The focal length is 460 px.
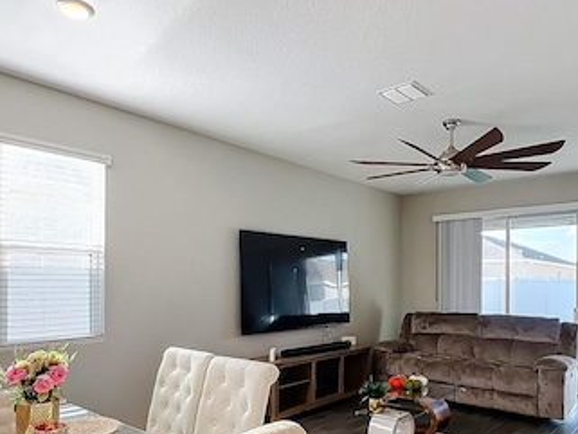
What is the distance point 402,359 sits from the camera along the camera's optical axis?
202 inches

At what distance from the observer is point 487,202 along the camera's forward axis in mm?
6126

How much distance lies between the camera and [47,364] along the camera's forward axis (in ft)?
5.80

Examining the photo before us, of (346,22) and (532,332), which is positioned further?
(532,332)

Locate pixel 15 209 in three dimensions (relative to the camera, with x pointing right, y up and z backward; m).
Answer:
(-1.81, 0.02, -3.15)

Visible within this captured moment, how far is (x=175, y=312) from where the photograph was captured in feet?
12.7

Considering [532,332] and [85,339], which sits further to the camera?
[532,332]

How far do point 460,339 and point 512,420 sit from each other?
106 cm

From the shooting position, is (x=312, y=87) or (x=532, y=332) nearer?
(x=312, y=87)

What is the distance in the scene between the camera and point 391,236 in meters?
6.75

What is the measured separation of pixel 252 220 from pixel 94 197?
1.61 meters

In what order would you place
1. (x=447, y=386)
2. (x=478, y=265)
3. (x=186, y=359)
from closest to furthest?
(x=186, y=359) → (x=447, y=386) → (x=478, y=265)

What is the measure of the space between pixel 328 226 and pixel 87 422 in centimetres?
396

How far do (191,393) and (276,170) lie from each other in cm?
314

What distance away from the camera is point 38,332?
311 cm

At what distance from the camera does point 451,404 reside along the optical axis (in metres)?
4.88

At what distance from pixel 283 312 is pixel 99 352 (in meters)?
1.96

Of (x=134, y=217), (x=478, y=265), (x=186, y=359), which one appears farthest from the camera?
(x=478, y=265)

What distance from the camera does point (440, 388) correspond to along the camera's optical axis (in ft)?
15.8

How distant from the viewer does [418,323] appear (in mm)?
5640

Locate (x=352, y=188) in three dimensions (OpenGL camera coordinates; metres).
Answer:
(0.83, 0.32, -6.11)

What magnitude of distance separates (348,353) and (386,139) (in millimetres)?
2376

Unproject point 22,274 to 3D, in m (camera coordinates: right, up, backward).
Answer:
(-1.78, -0.41, -3.12)
